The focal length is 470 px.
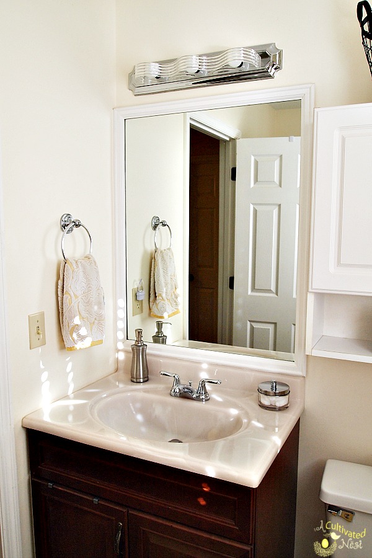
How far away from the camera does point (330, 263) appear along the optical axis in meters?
1.34

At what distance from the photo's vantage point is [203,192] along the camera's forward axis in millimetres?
1741

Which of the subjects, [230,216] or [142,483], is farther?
[230,216]

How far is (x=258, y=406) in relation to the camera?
155 centimetres

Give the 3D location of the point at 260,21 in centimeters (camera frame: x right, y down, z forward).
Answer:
(25, -86, 156)

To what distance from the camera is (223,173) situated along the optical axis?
1.69m

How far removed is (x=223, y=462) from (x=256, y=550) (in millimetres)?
262

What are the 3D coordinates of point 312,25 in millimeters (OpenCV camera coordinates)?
(404, -809, 1490)

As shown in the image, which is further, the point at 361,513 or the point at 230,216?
the point at 230,216

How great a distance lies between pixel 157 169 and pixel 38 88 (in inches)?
21.3

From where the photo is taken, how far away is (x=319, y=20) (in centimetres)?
148

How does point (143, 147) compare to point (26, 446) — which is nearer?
point (26, 446)

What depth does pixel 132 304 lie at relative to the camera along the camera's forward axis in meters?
1.92

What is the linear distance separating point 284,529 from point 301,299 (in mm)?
759

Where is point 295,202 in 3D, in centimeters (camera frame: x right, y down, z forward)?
(37, -26, 157)

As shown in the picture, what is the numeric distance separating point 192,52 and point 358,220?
35.0 inches

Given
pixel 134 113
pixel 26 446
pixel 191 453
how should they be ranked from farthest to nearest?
pixel 134 113 > pixel 26 446 > pixel 191 453

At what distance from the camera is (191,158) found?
1.75 meters

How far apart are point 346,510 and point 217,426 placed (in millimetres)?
444

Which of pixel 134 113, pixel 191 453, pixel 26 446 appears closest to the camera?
pixel 191 453

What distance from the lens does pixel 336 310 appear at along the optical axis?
1551 mm

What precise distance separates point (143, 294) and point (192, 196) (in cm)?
45

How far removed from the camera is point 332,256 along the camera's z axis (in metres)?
1.34
